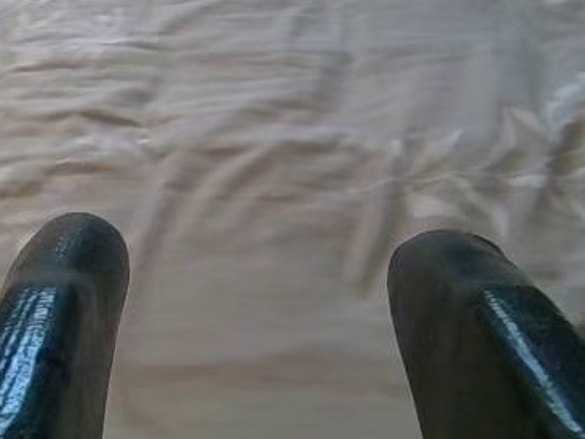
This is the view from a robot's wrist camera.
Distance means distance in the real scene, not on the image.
> I'd like to know the distance between the spot at [584, 262] and the spot at [344, 61].
Looks like 22.1 cm.
> I'd like to know the distance between the spot at [366, 198] and the spot at [338, 197].
Looks like 1.8 cm.
> I'd like to know the distance between the spot at [459, 181] and the spot at [330, 133].
Looks like 9.1 cm.
> Pick the nearer of the spot at [56, 35] and the spot at [459, 181].
The spot at [459, 181] is the nearer one.
> Compare the depth of the spot at [344, 61] and the spot at [338, 197]. Which is farther?
The spot at [344, 61], it's more distant.
